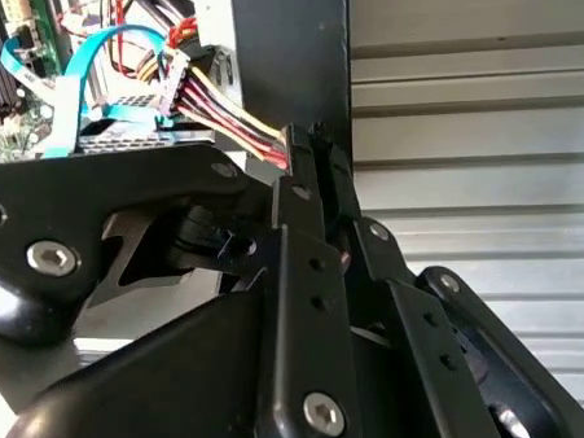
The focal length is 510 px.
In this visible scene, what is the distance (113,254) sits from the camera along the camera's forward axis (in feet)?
0.308

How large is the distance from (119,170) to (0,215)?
0.087ft

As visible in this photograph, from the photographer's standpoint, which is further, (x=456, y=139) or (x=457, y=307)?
(x=456, y=139)

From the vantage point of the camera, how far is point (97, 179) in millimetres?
90

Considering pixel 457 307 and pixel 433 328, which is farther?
pixel 457 307

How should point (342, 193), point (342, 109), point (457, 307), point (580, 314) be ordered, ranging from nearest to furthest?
point (457, 307)
point (342, 193)
point (342, 109)
point (580, 314)

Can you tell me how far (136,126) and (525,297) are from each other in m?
0.324

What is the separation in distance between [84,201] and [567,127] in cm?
34.0

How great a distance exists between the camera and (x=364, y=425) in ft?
0.253

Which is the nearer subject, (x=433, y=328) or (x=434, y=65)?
(x=433, y=328)

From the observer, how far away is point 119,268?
0.097 metres

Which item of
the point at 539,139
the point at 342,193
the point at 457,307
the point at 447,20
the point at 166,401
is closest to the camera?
the point at 166,401

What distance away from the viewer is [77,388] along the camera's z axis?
0.198 ft

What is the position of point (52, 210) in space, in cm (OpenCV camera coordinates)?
(-3.7, -0.1, 7.8)

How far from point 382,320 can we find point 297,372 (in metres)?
0.035

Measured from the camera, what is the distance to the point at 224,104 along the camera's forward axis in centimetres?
16.1

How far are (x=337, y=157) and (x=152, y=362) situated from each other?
0.101 m

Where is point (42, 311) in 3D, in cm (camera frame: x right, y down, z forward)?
(-3.3, 1.2, 6.6)

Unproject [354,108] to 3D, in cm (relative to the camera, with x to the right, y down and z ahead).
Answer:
(4.2, -7.5, 34.6)

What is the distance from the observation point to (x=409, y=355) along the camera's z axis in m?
0.088

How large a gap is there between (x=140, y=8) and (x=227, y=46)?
0.537 feet

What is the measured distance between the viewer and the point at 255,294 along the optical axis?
9.1 cm

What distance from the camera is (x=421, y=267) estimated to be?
407 millimetres
